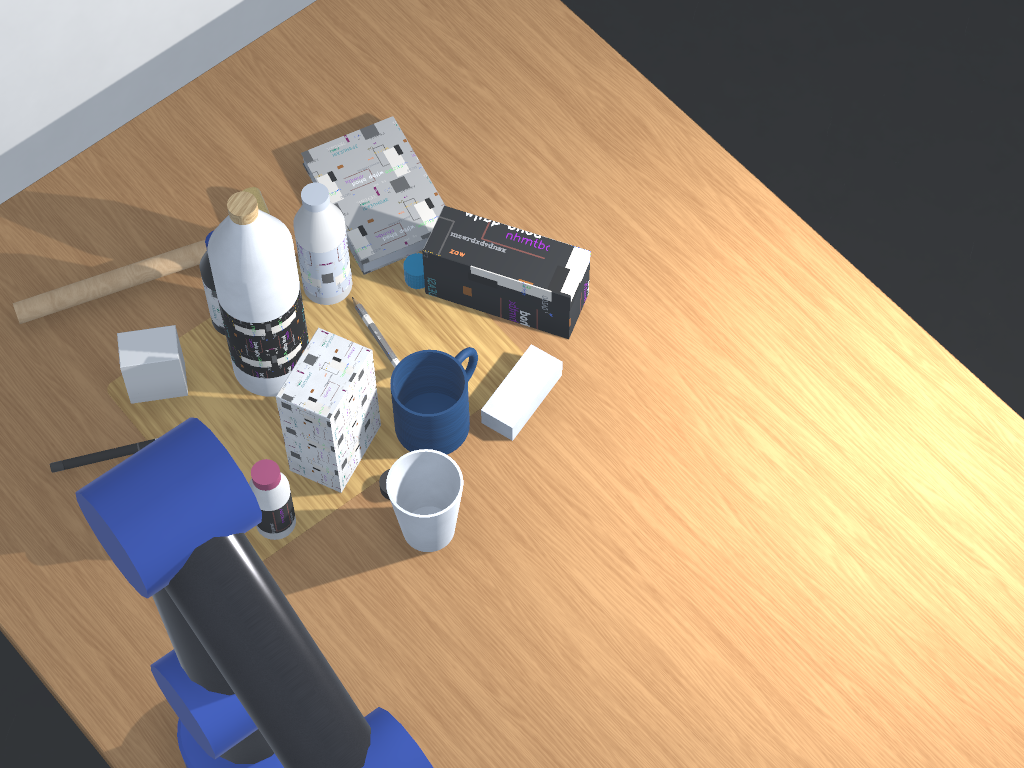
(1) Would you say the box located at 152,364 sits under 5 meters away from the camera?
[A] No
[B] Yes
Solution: B
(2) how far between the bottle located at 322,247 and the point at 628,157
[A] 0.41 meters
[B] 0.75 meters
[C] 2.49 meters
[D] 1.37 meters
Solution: A
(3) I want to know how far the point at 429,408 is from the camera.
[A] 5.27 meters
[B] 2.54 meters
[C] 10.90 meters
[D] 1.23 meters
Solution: B
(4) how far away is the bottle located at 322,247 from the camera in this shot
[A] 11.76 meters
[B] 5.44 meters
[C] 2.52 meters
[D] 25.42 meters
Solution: C
